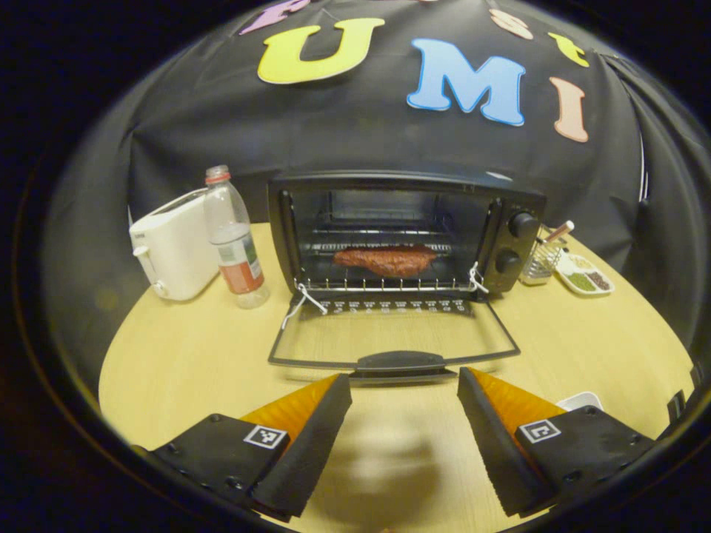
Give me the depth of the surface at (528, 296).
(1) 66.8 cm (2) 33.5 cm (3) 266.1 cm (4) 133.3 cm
(2) 33.5 cm
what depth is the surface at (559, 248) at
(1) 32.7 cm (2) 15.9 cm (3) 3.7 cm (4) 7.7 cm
(1) 32.7 cm
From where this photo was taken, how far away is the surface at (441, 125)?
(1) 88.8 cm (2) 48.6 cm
(2) 48.6 cm
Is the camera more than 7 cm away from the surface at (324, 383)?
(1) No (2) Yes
(2) Yes
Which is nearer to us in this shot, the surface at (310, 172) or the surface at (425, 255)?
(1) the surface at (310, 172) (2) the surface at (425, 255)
(1) the surface at (310, 172)
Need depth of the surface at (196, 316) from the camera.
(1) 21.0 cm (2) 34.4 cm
(2) 34.4 cm
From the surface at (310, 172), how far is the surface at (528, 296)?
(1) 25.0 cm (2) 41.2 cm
(2) 41.2 cm
